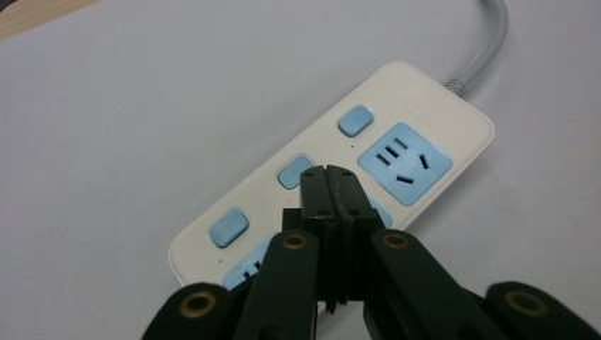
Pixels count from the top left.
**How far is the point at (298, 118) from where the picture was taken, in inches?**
about 8.0in

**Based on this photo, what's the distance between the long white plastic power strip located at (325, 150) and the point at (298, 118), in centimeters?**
about 5.4cm

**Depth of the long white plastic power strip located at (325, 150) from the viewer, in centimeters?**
about 15.8cm

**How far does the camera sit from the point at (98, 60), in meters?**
about 0.247m

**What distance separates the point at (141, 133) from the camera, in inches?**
about 8.3in

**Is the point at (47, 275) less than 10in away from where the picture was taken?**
yes

